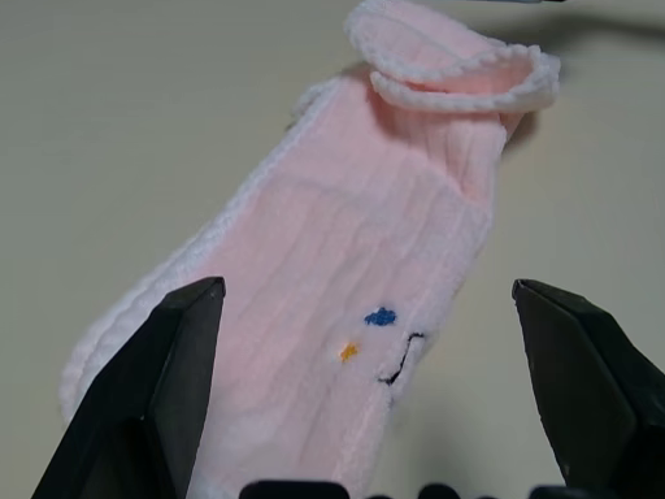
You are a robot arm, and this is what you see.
Operator: The point at (359, 66) or the towel near (359, 263): which one is nearer the camera?
Robot: the towel near (359, 263)
Operator: Straight-line distance, the towel near (359, 263) to the point at (524, 476) (inches)? A rough figure will do.
Robot: about 4 in
Operator: Which sits further from the lens, the point at (433, 307) or the point at (190, 140)?
Robot: the point at (190, 140)
Operator: How far into the scene is the point at (524, 476), counting from the camera (inches)? A rough figure will do.
Robot: about 6 in
Operator: the depth at the point at (131, 272) (inches)? A rough figure will do.
Robot: about 9 in
Operator: Which is closest to the camera between the point at (269, 328) and the point at (399, 33)?
Robot: the point at (269, 328)
Operator: The point at (131, 272) is how far from the point at (190, 140) (inches)? A rough figure will do.
Robot: about 4 in
